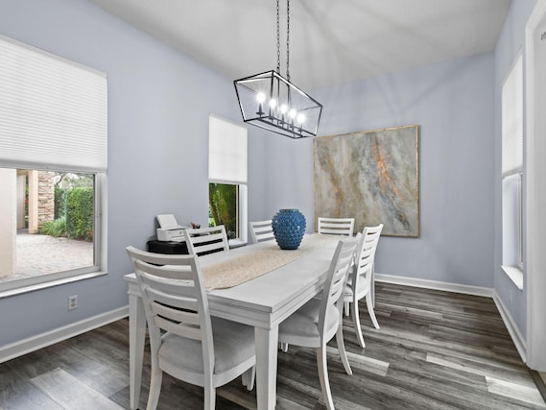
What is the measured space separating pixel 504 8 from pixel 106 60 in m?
3.68

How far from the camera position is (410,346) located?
2361 millimetres

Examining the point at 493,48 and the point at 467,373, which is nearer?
the point at 467,373

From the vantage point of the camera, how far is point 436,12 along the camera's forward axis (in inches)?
111

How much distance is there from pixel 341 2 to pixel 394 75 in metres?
1.79

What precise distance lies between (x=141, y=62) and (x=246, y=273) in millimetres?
2593

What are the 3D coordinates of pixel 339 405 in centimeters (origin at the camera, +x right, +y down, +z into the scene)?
(37, 112, 168)

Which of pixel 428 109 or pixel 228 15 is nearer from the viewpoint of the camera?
pixel 228 15

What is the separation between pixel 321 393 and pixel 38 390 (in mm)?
1717

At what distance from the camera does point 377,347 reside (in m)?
2.35

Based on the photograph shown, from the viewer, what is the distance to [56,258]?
2.62 m

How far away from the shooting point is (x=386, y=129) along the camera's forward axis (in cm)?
409

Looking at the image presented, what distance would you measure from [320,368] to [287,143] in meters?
3.76

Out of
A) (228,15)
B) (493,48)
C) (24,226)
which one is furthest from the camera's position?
(493,48)

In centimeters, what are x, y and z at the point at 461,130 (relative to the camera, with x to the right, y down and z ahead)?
(231, -92, 370)

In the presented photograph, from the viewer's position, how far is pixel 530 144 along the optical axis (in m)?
2.03

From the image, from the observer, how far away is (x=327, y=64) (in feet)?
12.7

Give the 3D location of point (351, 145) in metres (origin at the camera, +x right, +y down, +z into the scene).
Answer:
(1.13, -0.86, 4.33)

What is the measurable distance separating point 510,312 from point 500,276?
60 centimetres

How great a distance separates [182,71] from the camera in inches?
141

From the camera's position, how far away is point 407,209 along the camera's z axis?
399cm

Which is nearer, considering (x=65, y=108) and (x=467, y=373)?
(x=467, y=373)

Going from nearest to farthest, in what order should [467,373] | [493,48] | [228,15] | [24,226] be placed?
1. [467,373]
2. [24,226]
3. [228,15]
4. [493,48]
